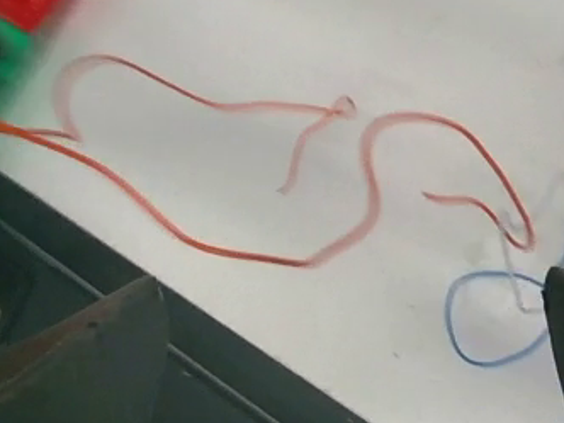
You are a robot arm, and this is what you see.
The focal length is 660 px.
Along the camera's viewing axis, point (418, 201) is 15 in out.
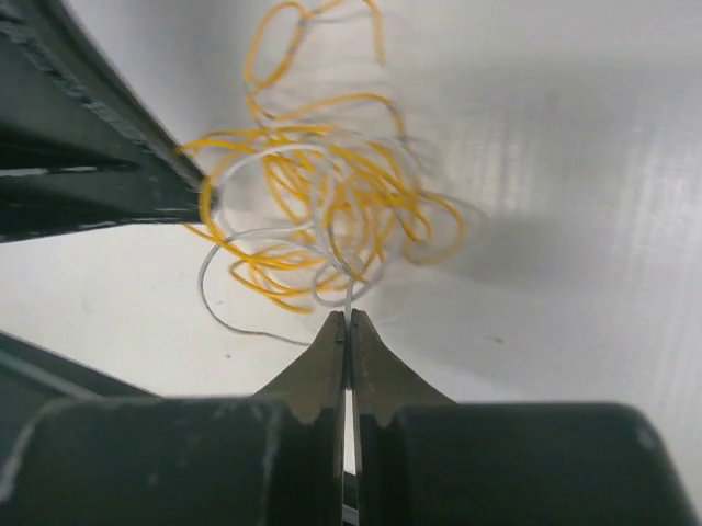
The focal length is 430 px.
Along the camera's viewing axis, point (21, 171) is 5 in out.
